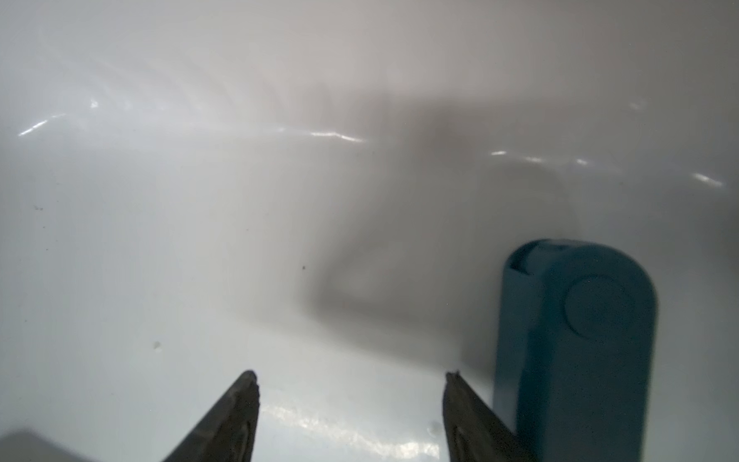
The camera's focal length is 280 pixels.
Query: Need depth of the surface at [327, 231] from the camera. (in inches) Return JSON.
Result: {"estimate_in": 4.4}
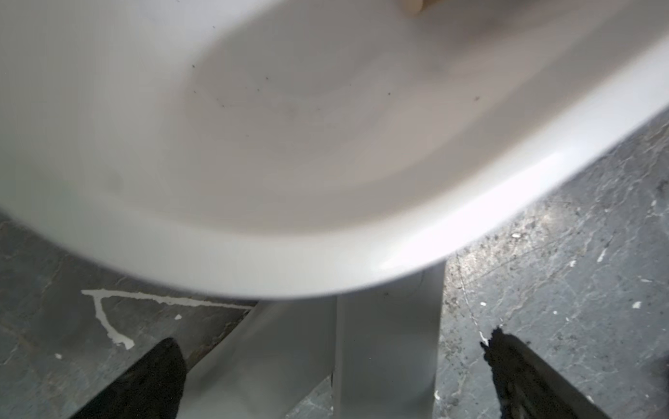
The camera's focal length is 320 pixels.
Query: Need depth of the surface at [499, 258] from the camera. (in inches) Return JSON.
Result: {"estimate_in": 4.8}
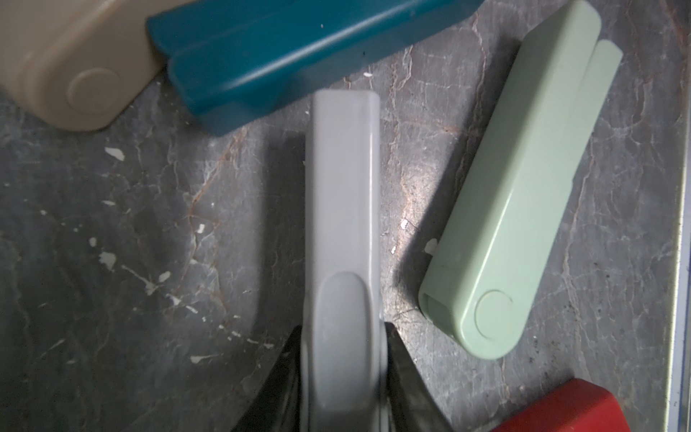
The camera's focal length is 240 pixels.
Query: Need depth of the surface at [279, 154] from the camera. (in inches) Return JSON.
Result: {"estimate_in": 4.0}
